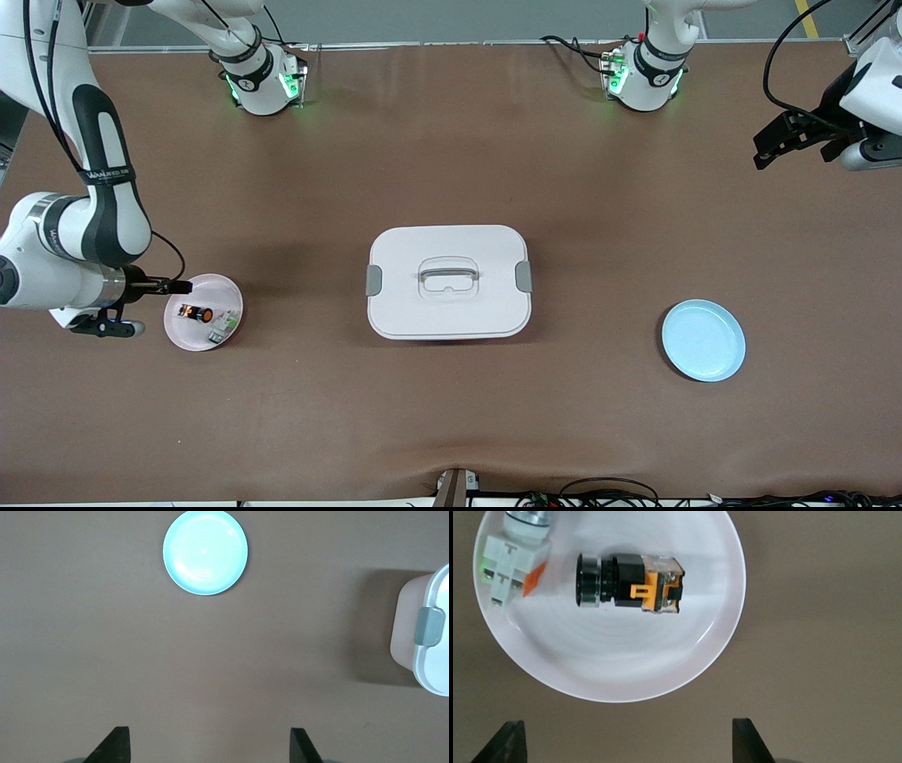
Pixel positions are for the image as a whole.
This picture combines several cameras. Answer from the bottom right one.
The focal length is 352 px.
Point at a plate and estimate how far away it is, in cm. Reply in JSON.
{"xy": [631, 659], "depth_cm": 27.8}
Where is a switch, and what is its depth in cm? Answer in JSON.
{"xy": [629, 580], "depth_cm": 21.4}
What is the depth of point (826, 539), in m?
0.242
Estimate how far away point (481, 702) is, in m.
0.298
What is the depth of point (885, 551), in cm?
24.4
